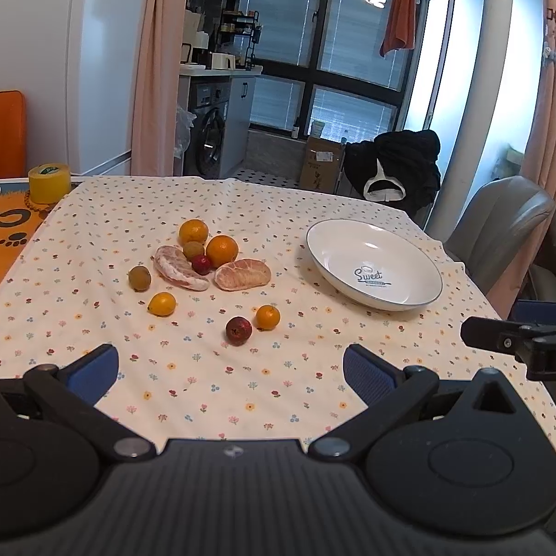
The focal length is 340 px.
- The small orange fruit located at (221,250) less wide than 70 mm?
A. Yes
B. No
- A
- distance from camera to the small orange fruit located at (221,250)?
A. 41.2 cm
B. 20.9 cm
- A
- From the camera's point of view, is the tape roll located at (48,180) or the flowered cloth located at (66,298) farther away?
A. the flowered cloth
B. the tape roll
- B
